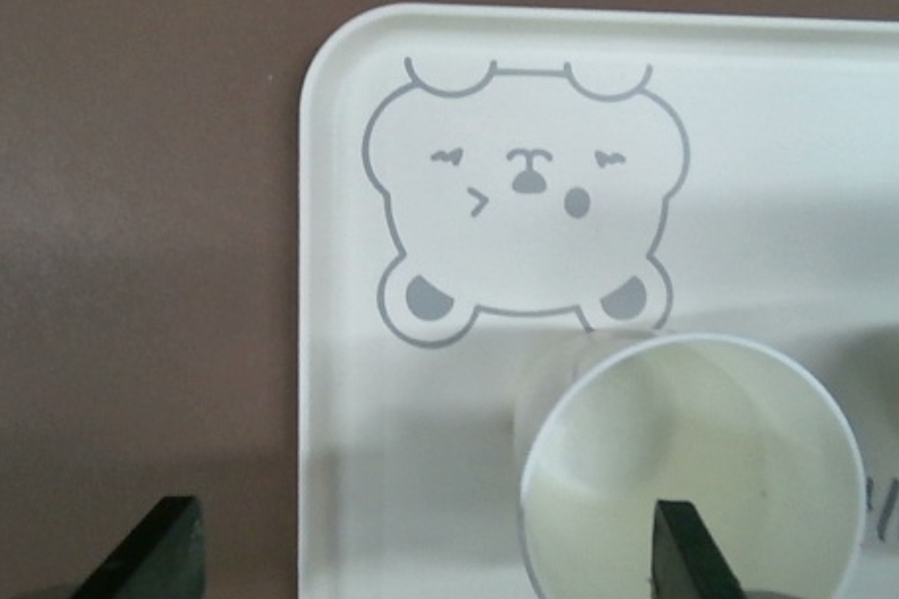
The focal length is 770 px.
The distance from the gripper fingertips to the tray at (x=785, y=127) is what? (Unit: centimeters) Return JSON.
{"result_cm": 17.3}
